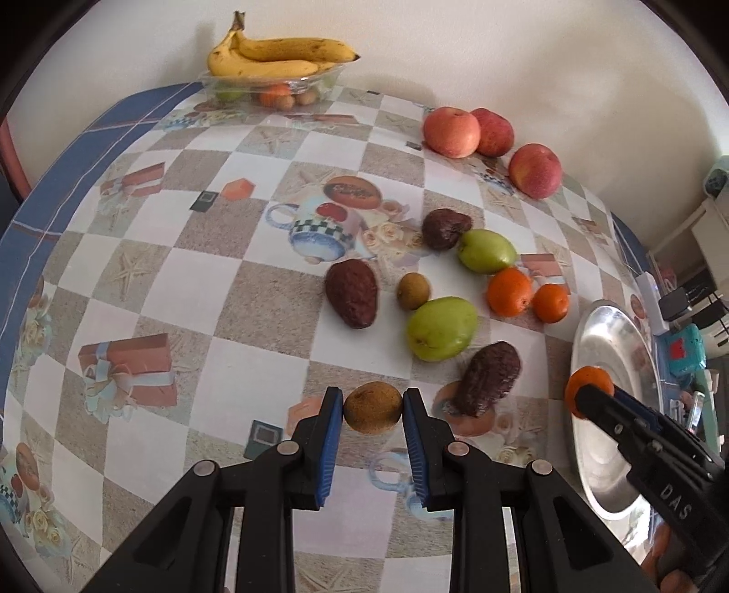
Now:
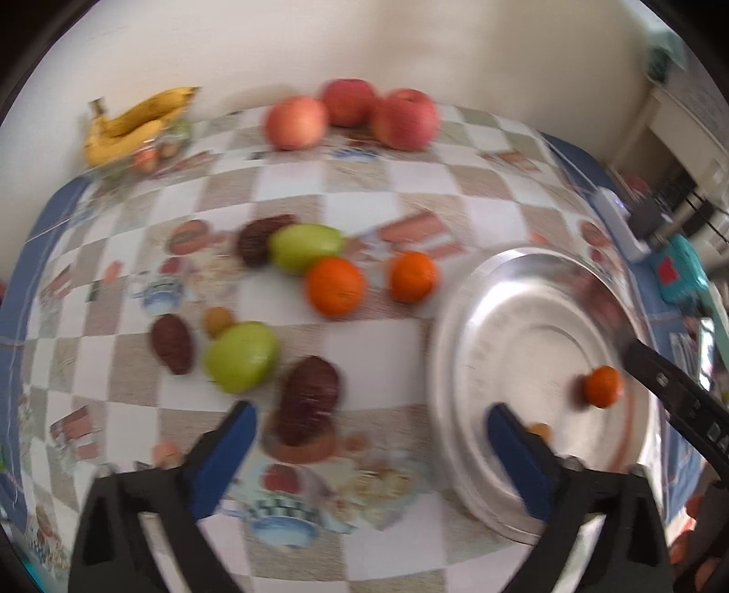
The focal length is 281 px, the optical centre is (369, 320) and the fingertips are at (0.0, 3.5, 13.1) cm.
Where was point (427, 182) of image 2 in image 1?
[548, 230]
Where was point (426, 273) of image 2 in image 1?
[566, 305]
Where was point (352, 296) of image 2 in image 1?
[525, 305]
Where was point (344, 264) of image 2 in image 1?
[525, 278]
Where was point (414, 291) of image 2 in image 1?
[557, 315]
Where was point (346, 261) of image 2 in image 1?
[524, 275]
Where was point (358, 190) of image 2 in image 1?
[507, 217]
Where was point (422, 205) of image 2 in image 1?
[548, 248]
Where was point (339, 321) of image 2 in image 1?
[499, 320]
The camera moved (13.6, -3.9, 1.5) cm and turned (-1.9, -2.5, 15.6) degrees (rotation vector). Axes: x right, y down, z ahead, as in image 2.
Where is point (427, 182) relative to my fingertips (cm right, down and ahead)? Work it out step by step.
In image 1: (548, 230)
Lens distortion: too large to triangulate
Depth by eye ≈ 25.3 cm
Right of the camera ≈ 5.8 cm
Down from the camera ≈ -13.9 cm
From the fingertips = (right, down, depth) - fingertips = (5.8, -13.9, 25.3) - (0.0, 3.5, 13.1) = (5.8, -17.4, 12.2) cm
Between the fingers? no
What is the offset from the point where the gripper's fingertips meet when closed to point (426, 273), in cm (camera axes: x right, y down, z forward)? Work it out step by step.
In image 1: (566, 305)
Lens distortion: too large to triangulate
Depth by eye ≈ 18.4 cm
Right of the camera ≈ 3.9 cm
Down from the camera ≈ -3.2 cm
From the fingertips = (right, down, depth) - fingertips = (3.9, -3.2, 18.4) - (0.0, 3.5, 13.1) = (3.9, -6.7, 5.3) cm
Between the fingers? no
